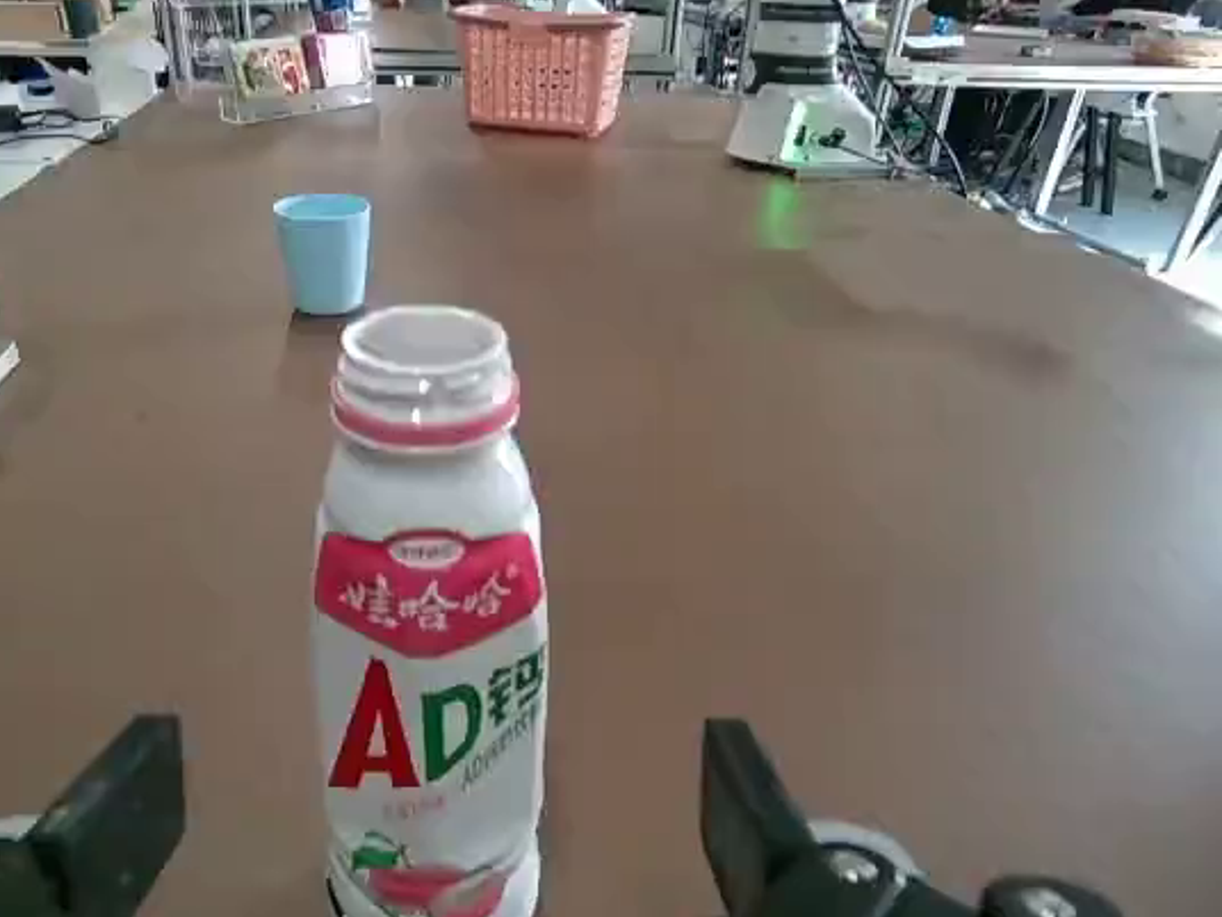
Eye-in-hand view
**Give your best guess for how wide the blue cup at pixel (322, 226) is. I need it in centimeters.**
6.6

